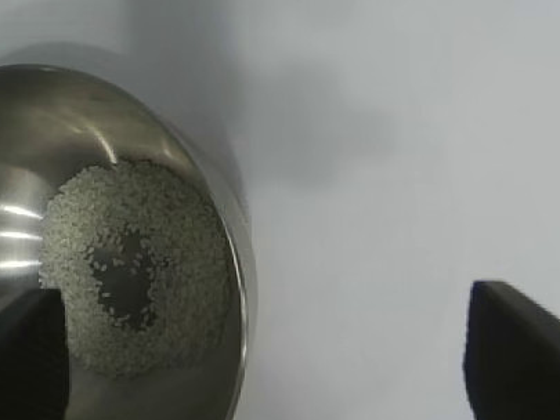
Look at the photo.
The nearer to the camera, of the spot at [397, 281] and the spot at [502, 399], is the spot at [502, 399].
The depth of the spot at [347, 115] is 0.351 meters.
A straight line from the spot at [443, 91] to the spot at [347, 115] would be 0.047 meters long.
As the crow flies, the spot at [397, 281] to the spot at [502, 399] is 0.239 meters.
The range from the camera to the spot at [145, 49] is 0.380 meters.
